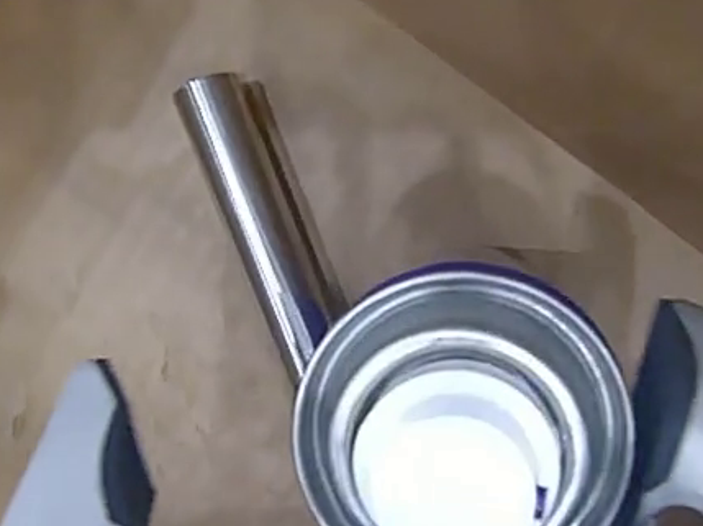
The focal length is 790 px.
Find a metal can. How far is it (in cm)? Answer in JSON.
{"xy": [459, 436], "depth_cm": 8.8}
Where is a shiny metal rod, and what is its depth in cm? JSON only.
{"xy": [226, 118], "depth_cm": 17.8}
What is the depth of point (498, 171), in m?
0.189
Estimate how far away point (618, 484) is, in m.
0.091
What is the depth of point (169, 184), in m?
0.197
